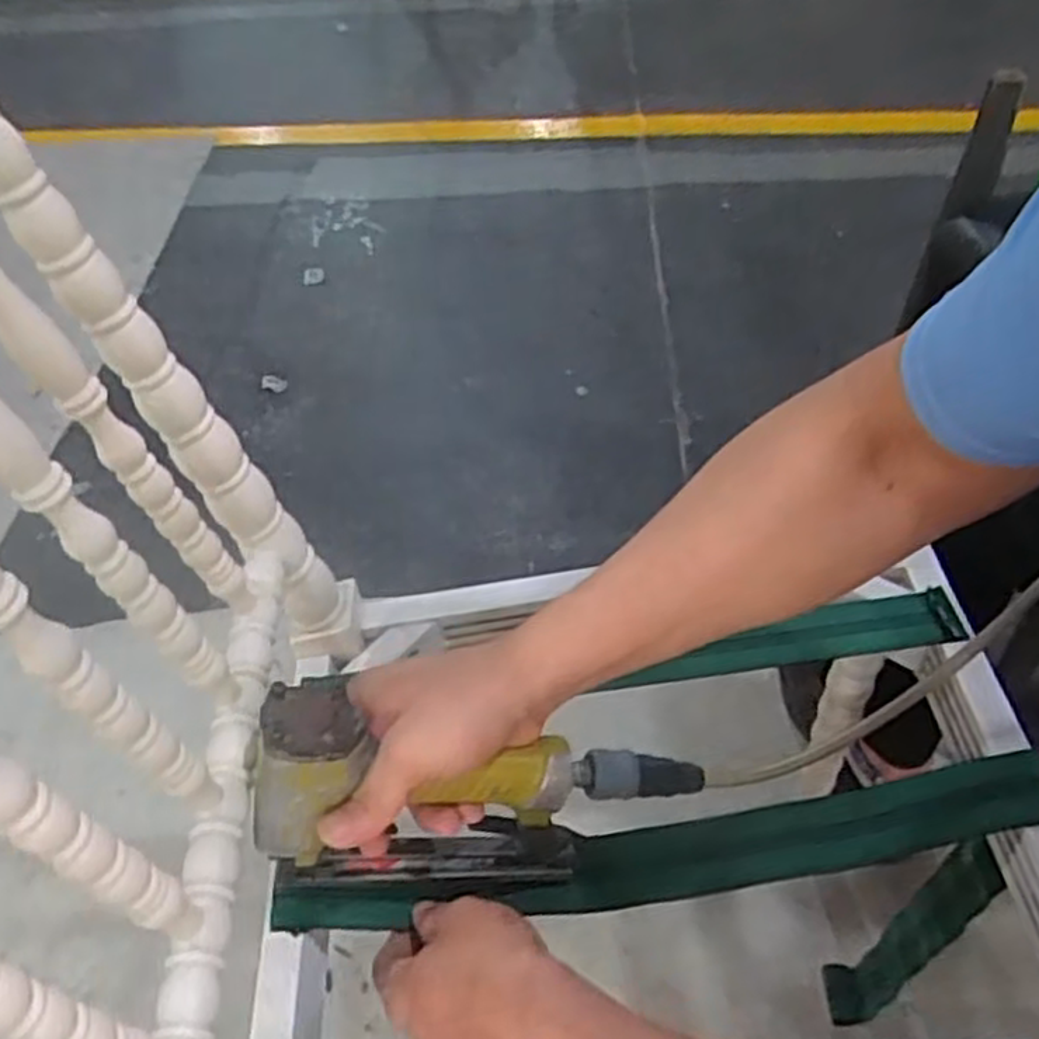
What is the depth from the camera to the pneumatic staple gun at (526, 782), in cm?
52.4
